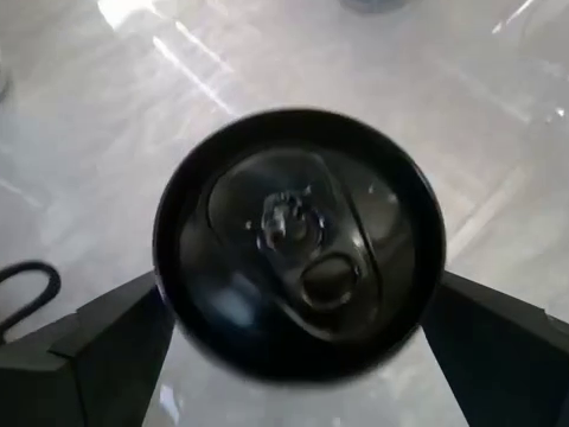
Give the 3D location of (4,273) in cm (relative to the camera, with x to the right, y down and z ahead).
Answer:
(-16.9, 3.6, 22.1)

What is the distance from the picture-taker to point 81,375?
0.059 metres

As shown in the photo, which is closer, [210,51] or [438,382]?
[438,382]

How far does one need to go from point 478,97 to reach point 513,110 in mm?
24

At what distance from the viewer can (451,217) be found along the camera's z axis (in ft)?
0.780

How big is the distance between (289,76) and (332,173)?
20.2cm

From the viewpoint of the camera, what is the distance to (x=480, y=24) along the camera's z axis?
29.6cm

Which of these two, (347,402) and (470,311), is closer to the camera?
(470,311)

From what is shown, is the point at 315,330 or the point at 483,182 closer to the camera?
the point at 315,330

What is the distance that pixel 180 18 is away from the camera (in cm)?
30.3

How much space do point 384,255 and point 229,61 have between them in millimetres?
238

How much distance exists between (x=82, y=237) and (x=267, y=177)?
185 mm

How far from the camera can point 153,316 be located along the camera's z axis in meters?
0.086

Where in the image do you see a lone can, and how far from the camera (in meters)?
(300, 243), 0.089 meters

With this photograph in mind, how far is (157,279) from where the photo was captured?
0.087 m

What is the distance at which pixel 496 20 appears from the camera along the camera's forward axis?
0.297m

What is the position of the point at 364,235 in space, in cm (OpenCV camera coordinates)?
(1.9, 0.5, 9.3)

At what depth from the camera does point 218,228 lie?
0.093 meters
